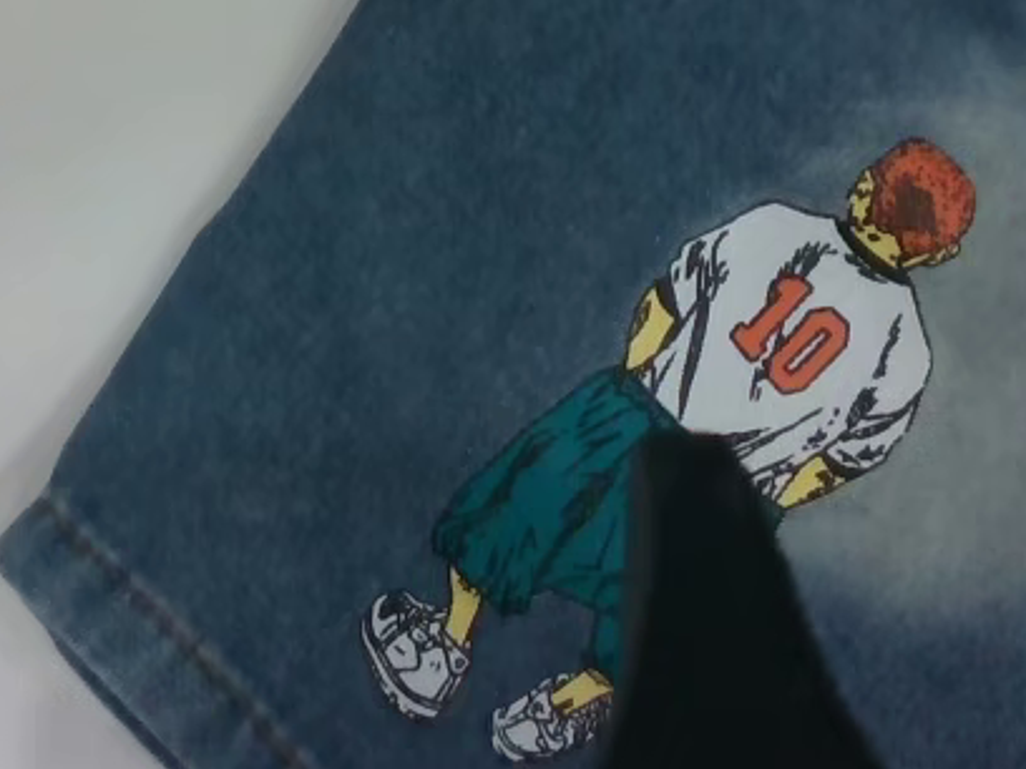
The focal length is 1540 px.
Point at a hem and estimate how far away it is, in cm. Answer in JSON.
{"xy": [139, 657], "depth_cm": 32.0}
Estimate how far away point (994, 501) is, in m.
0.34
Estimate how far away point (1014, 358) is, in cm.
34.8
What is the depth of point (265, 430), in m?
0.33
